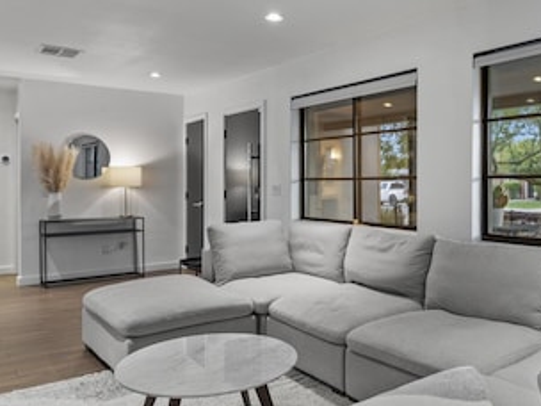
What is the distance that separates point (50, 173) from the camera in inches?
260

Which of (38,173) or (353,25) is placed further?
(38,173)

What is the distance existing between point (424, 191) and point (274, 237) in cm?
136

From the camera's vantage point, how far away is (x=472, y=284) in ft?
9.09

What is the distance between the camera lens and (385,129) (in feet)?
14.0

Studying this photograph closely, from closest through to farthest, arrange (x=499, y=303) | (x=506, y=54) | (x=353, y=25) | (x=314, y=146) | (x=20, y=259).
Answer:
(x=499, y=303) → (x=506, y=54) → (x=353, y=25) → (x=314, y=146) → (x=20, y=259)

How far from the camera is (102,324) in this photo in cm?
358

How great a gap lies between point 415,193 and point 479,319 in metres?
1.48

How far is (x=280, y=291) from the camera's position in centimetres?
369

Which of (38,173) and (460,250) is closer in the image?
(460,250)

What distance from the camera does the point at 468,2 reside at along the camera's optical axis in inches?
129

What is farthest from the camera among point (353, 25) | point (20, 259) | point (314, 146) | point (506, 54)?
point (20, 259)

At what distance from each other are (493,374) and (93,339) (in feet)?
9.15

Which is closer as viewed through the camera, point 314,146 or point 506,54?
point 506,54

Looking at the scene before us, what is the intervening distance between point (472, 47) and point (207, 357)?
257 cm

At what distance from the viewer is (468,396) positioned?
1.39 m

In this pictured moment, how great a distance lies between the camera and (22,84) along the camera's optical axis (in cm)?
656

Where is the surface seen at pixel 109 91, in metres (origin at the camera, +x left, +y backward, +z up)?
(2.04, -7.08, 1.47)

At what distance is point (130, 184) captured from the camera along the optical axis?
692 cm

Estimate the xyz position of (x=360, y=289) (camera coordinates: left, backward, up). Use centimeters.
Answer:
(-65, -353, -61)

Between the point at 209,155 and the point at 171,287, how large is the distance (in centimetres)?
329

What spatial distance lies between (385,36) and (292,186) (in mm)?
1804

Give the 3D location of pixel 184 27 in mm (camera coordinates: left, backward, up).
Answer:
(662, -4252, 1425)
